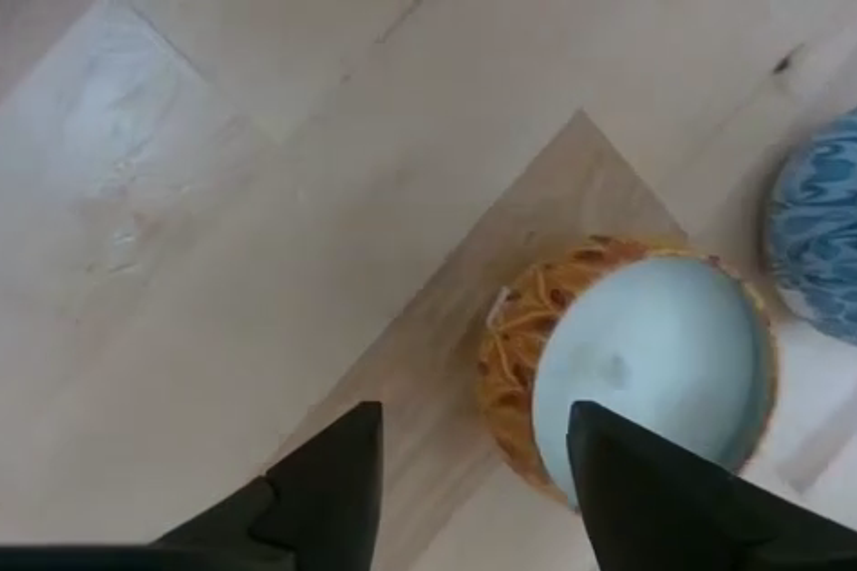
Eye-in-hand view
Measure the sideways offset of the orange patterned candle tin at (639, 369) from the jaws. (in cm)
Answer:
3.4 cm to the right
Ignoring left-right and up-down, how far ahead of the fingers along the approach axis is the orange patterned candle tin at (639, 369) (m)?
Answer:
0.016 m
